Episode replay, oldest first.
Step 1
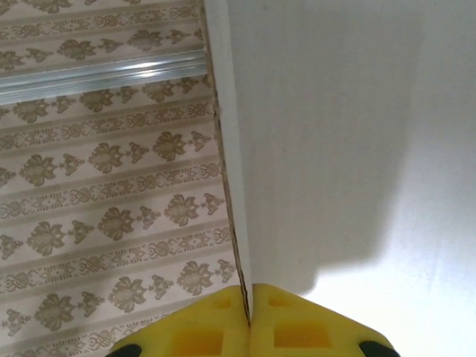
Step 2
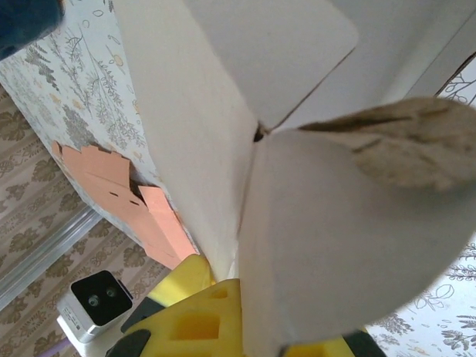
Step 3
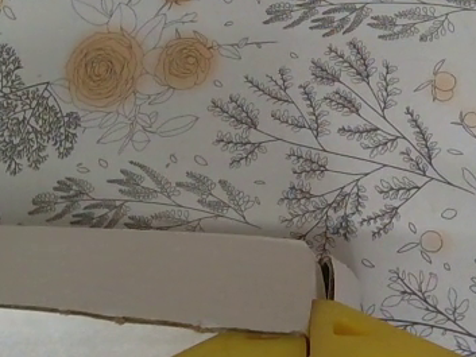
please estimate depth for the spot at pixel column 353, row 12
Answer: From the lens, the spot at pixel column 353, row 12 is about 0.234 meters away.
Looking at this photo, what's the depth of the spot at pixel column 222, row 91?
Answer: The spot at pixel column 222, row 91 is at a depth of 0.246 meters.
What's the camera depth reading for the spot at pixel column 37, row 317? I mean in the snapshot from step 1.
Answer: The spot at pixel column 37, row 317 appears at a camera distance of 0.668 meters.
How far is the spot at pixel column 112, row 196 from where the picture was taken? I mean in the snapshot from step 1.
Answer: Along the camera's viewing axis, the spot at pixel column 112, row 196 is 0.731 meters out.
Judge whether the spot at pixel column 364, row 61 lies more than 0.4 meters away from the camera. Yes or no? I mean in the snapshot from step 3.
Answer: no
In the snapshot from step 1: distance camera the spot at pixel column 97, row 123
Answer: Seen from the camera, the spot at pixel column 97, row 123 lies at a depth of 0.759 meters.
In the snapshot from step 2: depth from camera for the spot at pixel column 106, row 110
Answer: The range from the camera to the spot at pixel column 106, row 110 is 0.312 meters.
